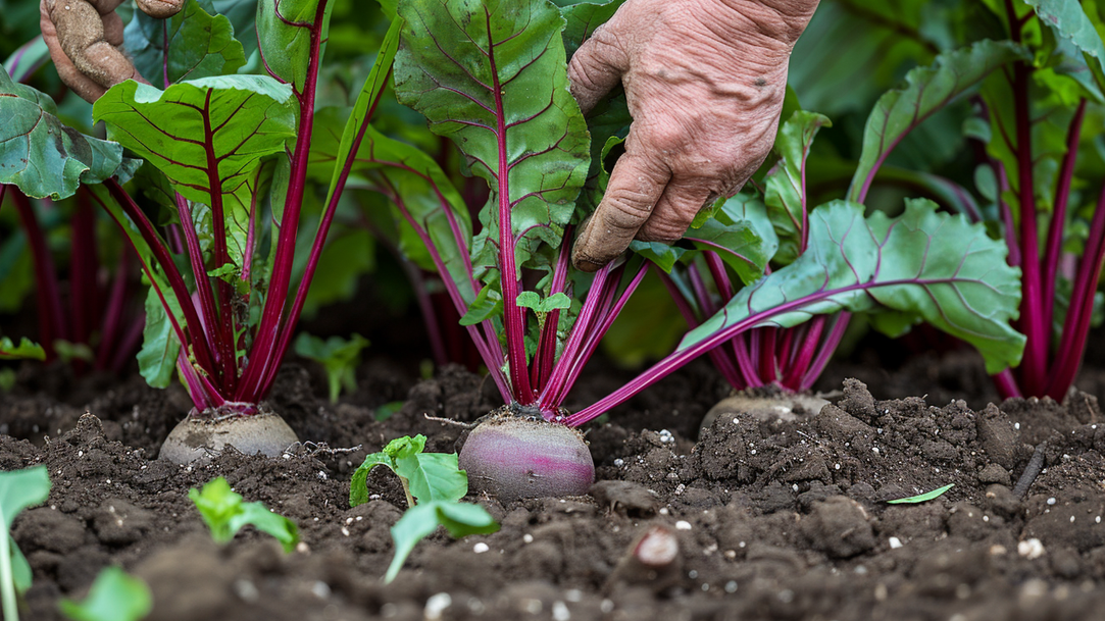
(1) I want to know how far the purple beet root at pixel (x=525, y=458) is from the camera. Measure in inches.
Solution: 18.3 inches
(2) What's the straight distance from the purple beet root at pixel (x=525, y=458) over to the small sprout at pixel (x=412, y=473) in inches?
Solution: 2.3 inches
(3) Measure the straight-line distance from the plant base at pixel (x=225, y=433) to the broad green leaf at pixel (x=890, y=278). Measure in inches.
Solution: 14.5 inches
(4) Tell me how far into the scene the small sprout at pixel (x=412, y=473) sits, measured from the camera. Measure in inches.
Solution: 17.3 inches
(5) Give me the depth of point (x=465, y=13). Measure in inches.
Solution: 18.1 inches
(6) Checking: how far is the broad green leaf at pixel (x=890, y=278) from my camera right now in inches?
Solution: 21.7 inches
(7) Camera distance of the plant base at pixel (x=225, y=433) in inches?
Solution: 19.6 inches
